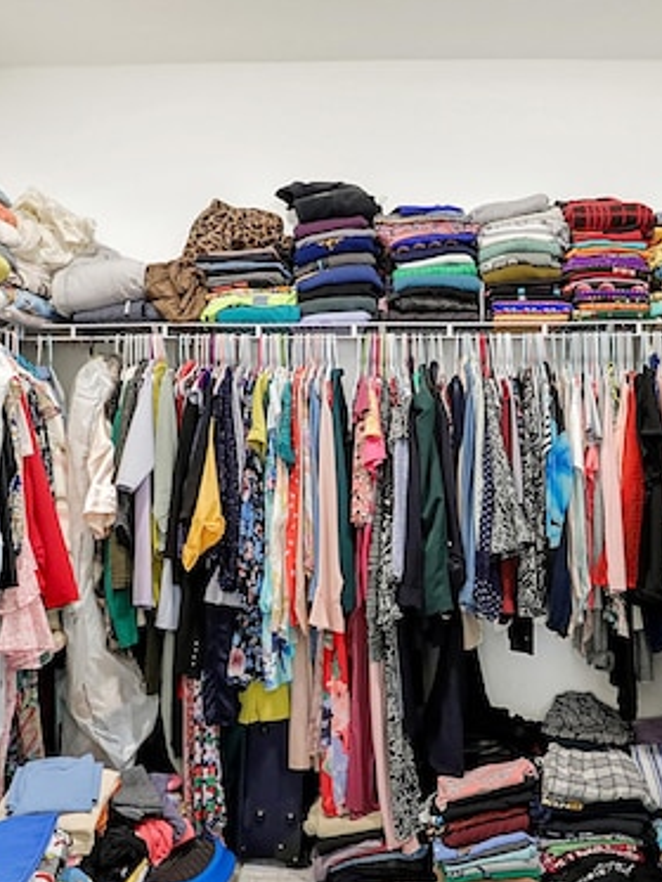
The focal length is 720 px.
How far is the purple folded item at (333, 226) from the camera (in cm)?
272.9
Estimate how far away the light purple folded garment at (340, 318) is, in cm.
268.0
